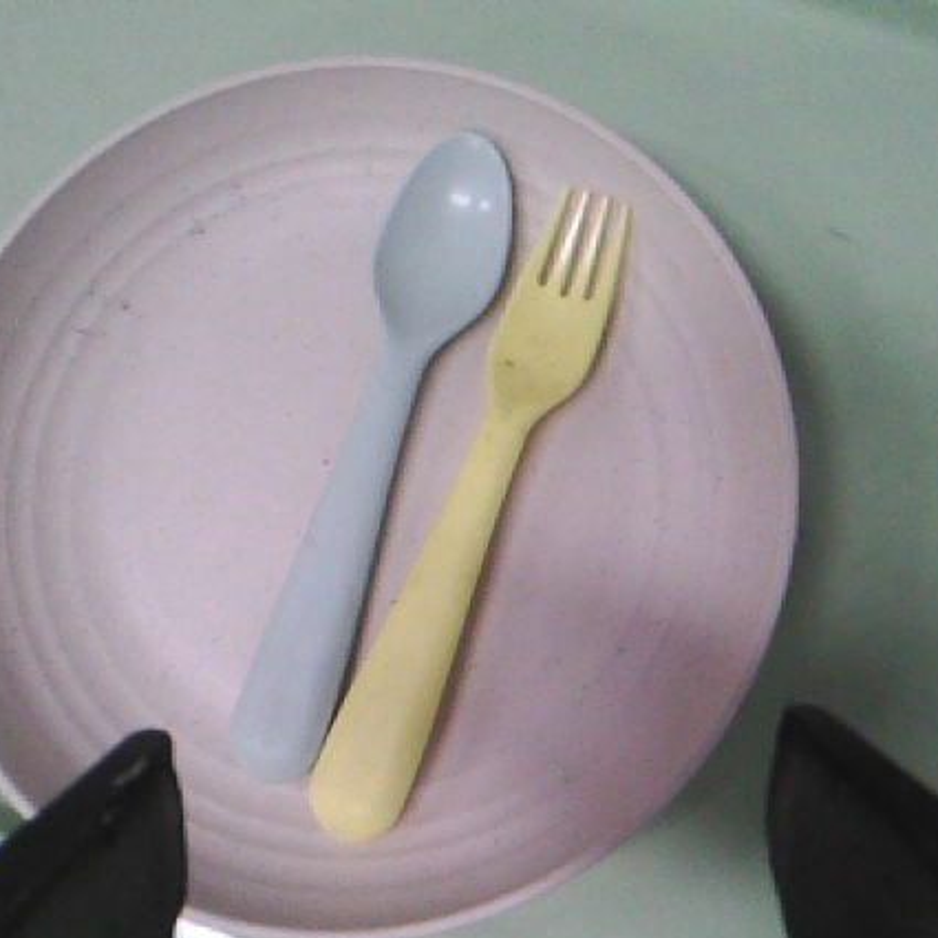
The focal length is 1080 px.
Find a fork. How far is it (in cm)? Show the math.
Pixel: (552, 325)
Opposite edges: (339, 837), (606, 198)
Apparent size = sqrt((606 - 339)**2 + (837 - 198)**2) = 693 px
True size ~ 16.3 cm
Distance = focal length * true size / apparent size = 1080 * 16.3 / 693 = 25.4 cm
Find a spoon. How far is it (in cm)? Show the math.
Pixel: (444, 243)
Opposite edges: (267, 780), (481, 137)
Apparent size = sqrt((481 - 267)**2 + (780 - 137)**2) = 678 px
True size ~ 16.2 cm
Distance = focal length * true size / apparent size = 1080 * 16.2 / 678 = 25.8 cm
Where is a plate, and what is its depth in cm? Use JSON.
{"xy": [164, 340], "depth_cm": 27.5}
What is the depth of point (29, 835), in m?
0.090
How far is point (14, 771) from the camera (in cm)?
23.1
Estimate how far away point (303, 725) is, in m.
0.251
